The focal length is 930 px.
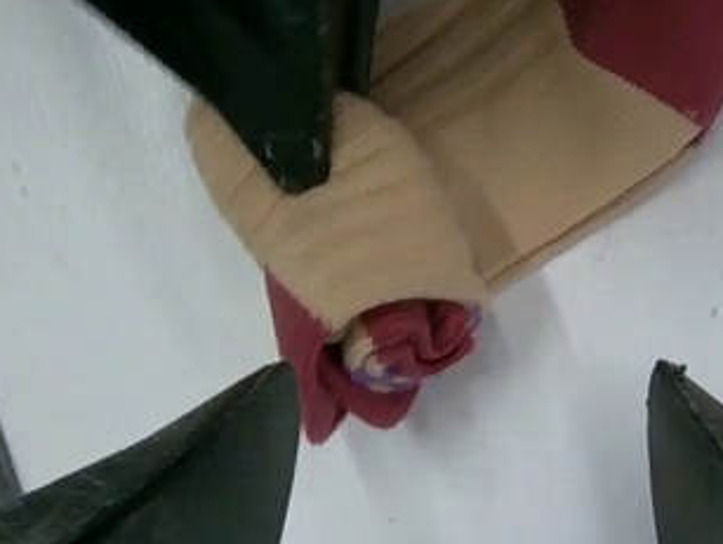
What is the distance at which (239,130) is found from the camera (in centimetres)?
22.3

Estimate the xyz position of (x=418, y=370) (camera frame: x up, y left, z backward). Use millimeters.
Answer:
(-23, -13, -216)

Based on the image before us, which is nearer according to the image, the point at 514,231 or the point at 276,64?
the point at 276,64

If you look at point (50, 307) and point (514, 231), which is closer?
point (514, 231)

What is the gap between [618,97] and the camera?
22.7cm

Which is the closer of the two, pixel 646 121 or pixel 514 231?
pixel 646 121

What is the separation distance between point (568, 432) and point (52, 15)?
0.195 metres

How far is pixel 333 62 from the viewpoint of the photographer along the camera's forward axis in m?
0.207

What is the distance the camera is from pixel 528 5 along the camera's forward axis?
233mm

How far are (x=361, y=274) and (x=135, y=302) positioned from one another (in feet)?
0.345

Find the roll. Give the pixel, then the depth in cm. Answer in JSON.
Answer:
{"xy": [366, 222], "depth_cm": 21.6}

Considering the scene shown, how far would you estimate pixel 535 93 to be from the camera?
0.237m

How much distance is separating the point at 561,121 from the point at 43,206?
159mm

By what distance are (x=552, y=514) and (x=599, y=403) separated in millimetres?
35

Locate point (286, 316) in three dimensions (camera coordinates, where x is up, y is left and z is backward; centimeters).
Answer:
(-1.0, 1.7, -22.0)

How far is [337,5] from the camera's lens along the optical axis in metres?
0.198

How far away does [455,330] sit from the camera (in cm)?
21.6

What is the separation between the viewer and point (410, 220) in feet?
0.707
